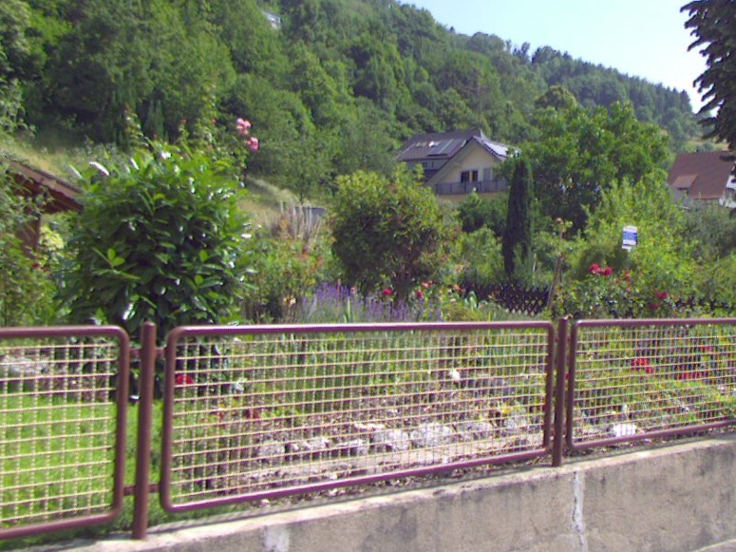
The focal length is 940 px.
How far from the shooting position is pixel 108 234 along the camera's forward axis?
5.94 m

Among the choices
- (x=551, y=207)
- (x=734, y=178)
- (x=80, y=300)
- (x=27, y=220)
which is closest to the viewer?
(x=80, y=300)

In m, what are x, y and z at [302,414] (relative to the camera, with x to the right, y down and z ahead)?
(-0.43, 0.90, 6.37)

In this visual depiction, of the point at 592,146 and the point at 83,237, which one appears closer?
the point at 83,237

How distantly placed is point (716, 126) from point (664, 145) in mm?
40660

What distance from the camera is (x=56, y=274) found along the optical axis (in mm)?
5874

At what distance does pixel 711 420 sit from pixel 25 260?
15.4 feet

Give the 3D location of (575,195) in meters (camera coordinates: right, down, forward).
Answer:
(12.55, -4.70, 56.58)

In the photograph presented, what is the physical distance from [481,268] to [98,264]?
2469 centimetres

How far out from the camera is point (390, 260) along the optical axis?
40.9ft

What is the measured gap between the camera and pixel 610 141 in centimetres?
5838

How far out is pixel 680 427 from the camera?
5790 millimetres

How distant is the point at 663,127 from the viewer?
6092 centimetres

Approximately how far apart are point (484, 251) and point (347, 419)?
91.0 feet

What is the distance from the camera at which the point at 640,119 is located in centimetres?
5960

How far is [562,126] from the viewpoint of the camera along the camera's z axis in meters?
62.1

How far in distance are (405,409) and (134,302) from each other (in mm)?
1774

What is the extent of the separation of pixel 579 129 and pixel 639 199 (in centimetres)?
3520

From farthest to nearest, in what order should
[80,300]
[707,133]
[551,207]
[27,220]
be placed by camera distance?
1. [551,207]
2. [707,133]
3. [27,220]
4. [80,300]

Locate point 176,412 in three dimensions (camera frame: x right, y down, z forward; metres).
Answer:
(-0.99, 0.68, 4.91)

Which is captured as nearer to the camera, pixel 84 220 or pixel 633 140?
pixel 84 220

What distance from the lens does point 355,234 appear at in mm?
12730

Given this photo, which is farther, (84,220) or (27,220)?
(27,220)
